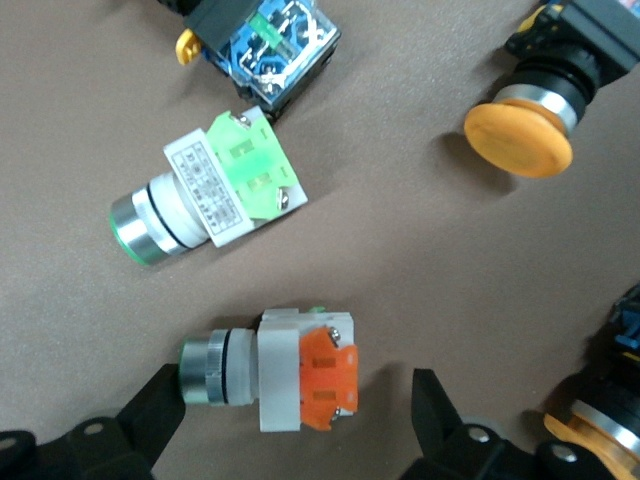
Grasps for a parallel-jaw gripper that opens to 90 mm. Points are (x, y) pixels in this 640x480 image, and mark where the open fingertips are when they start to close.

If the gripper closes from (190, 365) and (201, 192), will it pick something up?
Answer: No

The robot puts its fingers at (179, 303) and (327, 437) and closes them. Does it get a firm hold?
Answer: Yes

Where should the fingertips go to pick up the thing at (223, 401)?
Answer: [[284, 437], [290, 272]]

